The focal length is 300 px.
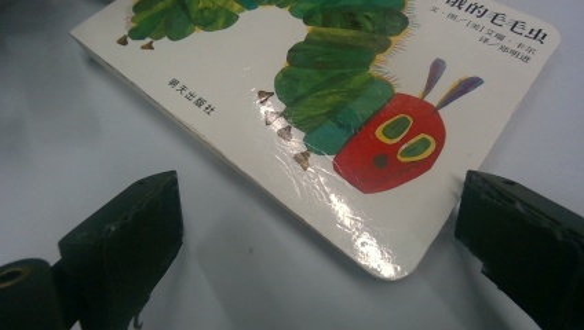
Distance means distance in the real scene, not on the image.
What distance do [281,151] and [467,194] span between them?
53 mm

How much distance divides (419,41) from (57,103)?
167 mm

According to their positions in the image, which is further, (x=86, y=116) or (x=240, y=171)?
(x=86, y=116)

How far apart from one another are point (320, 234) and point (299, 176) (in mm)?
18

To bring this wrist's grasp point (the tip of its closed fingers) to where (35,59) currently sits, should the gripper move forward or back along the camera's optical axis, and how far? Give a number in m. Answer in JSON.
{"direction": "forward", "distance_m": 0.050}

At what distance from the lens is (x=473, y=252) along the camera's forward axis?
84 mm

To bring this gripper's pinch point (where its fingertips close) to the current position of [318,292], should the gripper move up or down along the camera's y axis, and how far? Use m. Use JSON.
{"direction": "down", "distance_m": 0.034}

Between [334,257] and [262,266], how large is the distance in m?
0.024

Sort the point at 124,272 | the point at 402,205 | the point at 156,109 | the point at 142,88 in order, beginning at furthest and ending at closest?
the point at 156,109, the point at 142,88, the point at 402,205, the point at 124,272

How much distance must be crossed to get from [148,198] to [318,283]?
5.8 centimetres

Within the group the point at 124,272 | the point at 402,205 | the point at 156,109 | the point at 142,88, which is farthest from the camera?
the point at 156,109

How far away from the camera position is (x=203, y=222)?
0.109 m

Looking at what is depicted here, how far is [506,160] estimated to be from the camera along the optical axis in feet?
0.349

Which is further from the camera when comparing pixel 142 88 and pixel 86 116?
pixel 86 116

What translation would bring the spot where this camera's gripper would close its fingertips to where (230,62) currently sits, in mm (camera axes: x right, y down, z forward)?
(-32, -45, 1)

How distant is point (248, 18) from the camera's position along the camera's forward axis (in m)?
0.127

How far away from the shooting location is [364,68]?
10.7 cm

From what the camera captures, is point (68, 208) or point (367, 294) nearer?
point (367, 294)

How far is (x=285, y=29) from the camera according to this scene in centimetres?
12.2

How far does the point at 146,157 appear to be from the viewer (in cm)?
12.5

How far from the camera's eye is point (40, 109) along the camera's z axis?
0.473 ft

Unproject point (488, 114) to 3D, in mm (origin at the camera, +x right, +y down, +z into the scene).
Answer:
(63, -16, 96)

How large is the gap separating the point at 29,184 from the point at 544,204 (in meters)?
0.175

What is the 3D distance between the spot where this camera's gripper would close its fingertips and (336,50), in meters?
0.051

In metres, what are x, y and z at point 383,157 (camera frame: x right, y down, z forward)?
(0.028, -0.002, 0.091)

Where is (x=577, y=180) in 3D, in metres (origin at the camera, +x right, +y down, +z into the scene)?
(0.098, 0.006, 0.102)

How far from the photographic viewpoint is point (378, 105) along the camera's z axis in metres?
0.100
